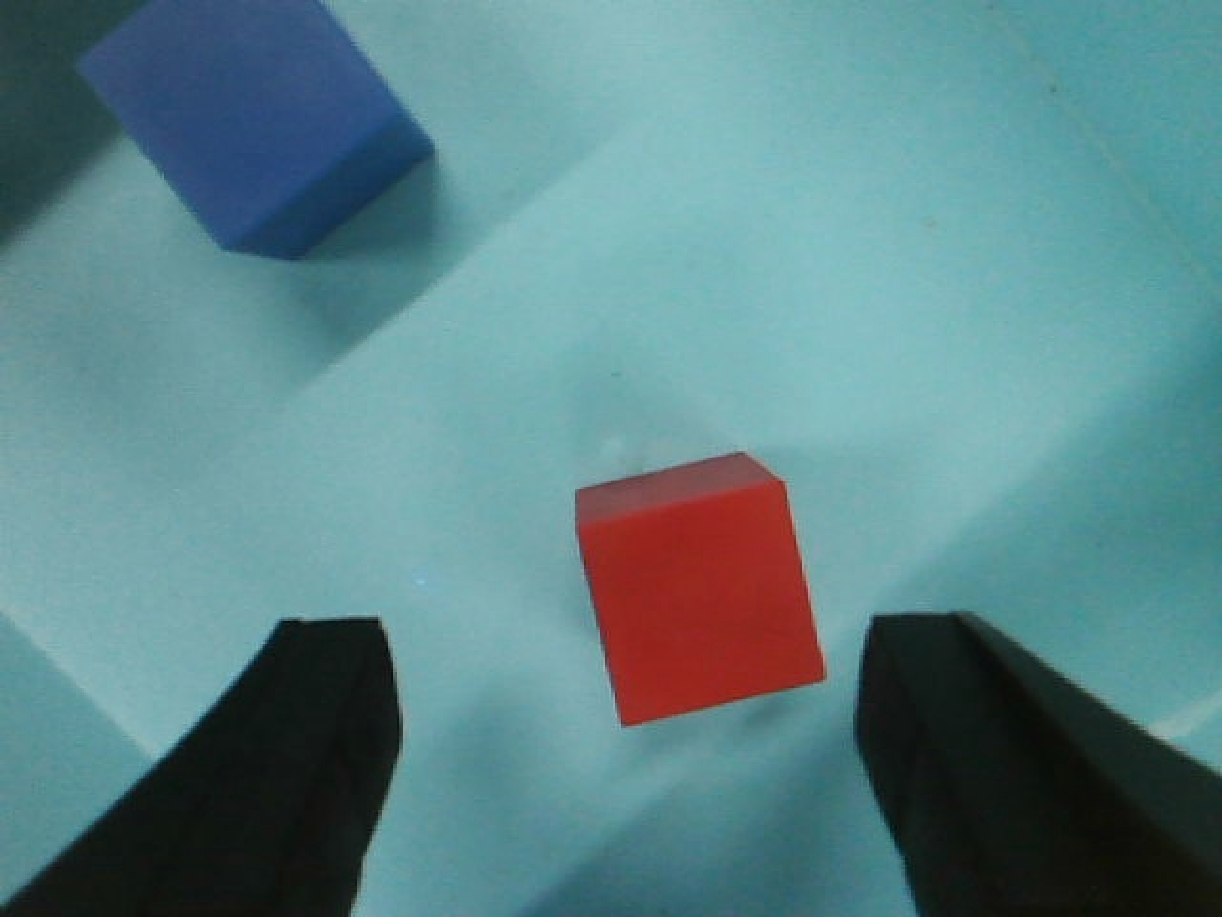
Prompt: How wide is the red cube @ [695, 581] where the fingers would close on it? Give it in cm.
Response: approx. 3.6 centimeters

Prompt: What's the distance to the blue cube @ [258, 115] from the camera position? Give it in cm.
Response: approx. 14.6 centimeters

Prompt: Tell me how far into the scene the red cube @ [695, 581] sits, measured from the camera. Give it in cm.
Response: approx. 15.9 centimeters

